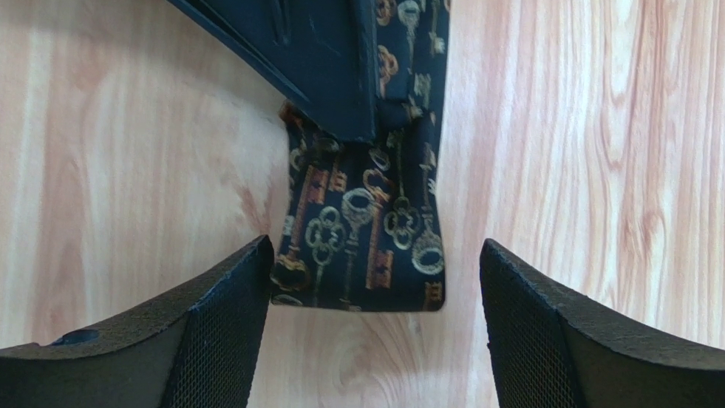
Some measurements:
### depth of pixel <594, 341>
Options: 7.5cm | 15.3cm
7.5cm

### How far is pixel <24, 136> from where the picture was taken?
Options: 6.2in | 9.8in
6.2in

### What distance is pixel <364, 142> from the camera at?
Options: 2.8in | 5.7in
5.7in

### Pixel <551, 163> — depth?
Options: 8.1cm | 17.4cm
17.4cm

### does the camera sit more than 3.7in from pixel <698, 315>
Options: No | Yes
Yes

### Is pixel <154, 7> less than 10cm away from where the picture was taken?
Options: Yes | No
No

